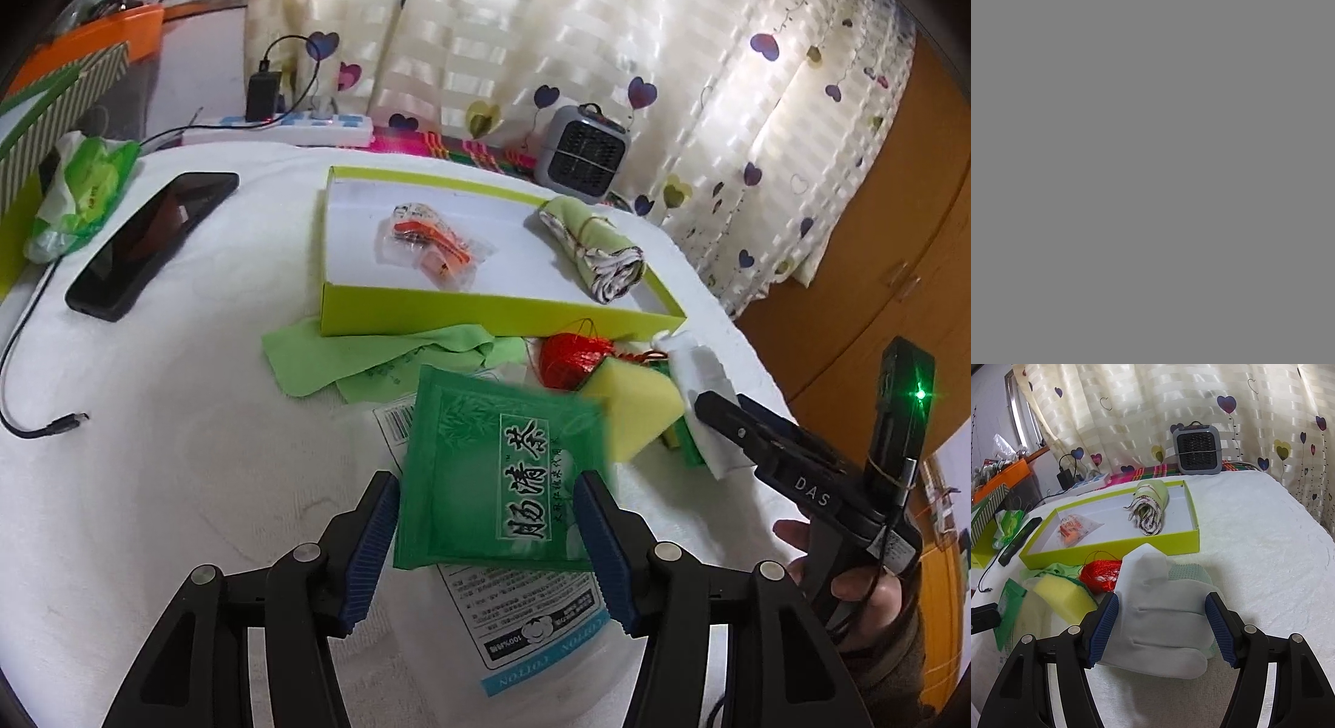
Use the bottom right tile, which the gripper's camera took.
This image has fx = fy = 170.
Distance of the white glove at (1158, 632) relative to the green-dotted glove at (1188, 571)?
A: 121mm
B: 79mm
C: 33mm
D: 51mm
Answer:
D
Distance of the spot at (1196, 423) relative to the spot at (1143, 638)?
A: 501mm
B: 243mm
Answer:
A
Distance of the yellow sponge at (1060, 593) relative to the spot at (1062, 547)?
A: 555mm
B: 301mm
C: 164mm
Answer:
C
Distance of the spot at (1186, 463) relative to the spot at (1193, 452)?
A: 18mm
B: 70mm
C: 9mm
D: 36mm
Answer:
D
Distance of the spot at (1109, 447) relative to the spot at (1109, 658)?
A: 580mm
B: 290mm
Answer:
A
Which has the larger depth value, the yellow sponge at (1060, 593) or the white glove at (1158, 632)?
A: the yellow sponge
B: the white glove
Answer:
A
